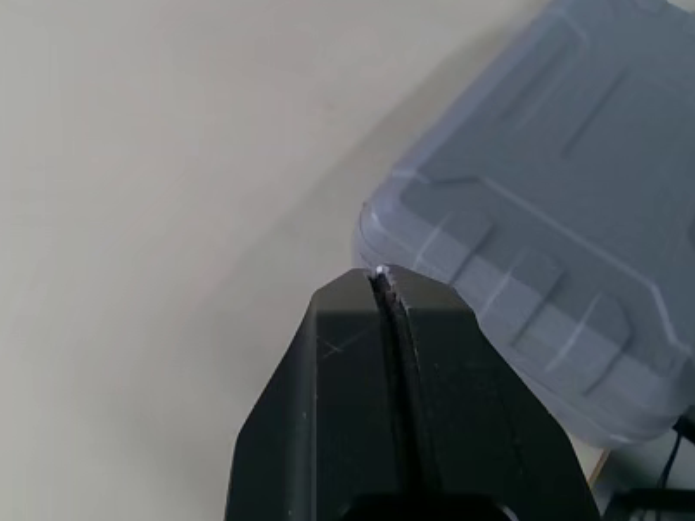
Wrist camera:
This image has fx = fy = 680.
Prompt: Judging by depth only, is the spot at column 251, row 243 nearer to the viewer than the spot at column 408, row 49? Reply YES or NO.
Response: YES.

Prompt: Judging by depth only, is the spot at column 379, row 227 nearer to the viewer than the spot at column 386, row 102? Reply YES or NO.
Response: YES.

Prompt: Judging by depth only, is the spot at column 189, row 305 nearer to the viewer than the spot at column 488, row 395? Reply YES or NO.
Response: NO.

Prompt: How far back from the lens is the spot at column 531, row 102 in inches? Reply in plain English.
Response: The camera is 10.2 in from the spot at column 531, row 102.

